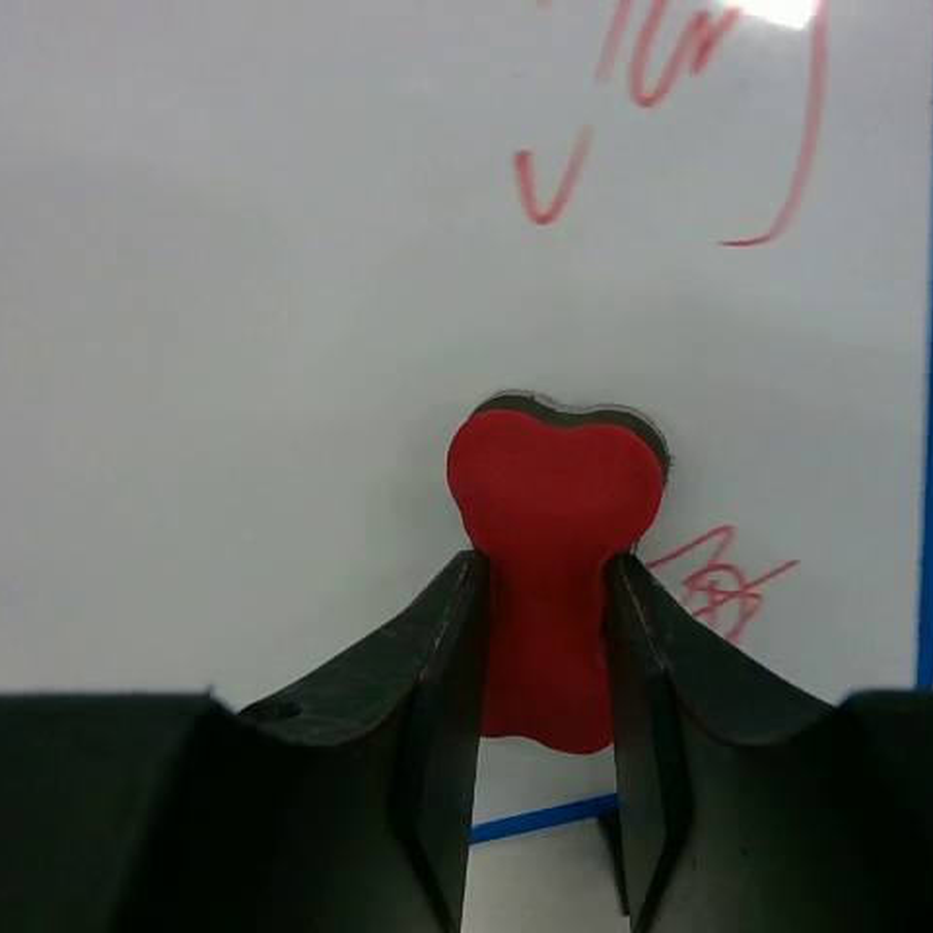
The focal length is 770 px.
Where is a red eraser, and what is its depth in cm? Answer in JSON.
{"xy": [558, 486], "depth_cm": 13.4}
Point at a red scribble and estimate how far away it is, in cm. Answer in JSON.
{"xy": [700, 587], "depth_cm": 17.2}
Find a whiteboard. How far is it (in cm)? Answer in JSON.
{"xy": [251, 241], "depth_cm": 13.2}
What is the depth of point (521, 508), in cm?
13.5
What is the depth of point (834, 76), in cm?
13.5
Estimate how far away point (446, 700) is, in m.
0.09
